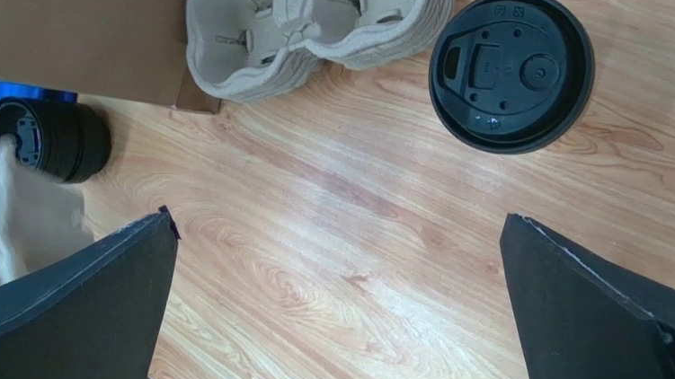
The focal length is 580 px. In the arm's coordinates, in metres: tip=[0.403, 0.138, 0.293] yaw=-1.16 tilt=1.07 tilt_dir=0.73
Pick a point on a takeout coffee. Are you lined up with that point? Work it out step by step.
Takeout coffee: at (510, 71)
Spot straight below the gripper: (549, 218)
Offset right in the image ≈ 0.004 m
Offset up in the image ≈ 0.077 m
Image right, in the arm's axes = (cos(yaw), sin(yaw)) = (cos(-1.16), sin(-1.16)) = (0.399, -0.917)
Image up, in the arm's axes = (-sin(yaw), cos(yaw)) = (0.917, 0.399)
Move = offset right · image right + offset up · image up = 0.004 · (0.399, -0.917) + 0.077 · (0.917, 0.399) = (0.072, 0.027) m
New position = tip + move = (0.403, 0.138) + (0.072, 0.027) = (0.475, 0.165) m
Distance to move = √(0.072² + 0.027²) = 0.077 m
Lined up (within 0.02 m)? 0.077 ≥ 0.02, so no
